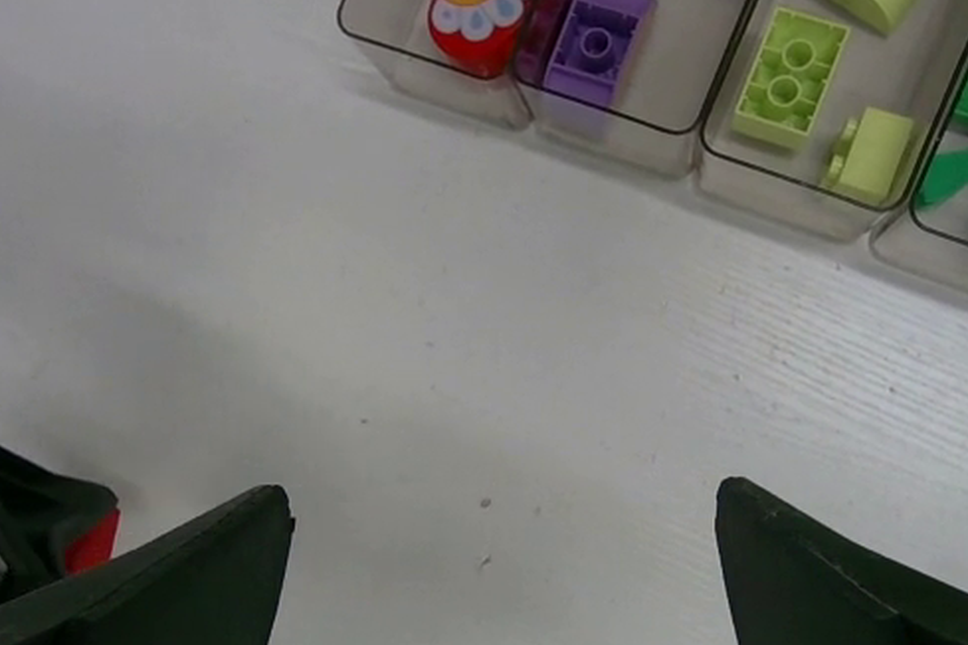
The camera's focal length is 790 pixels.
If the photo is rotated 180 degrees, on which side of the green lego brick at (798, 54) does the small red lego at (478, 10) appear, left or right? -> Right.
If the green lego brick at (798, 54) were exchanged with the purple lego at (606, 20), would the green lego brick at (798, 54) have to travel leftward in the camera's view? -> Yes.
